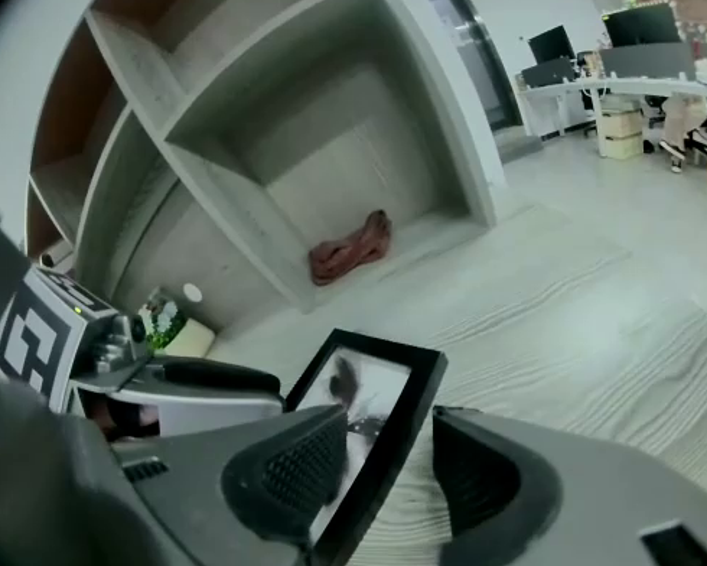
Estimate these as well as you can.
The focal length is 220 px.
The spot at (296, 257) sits 32.8 centimeters from the camera.
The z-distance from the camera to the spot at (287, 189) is 33.1 centimeters.
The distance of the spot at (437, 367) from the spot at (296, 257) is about 26.5 centimeters.
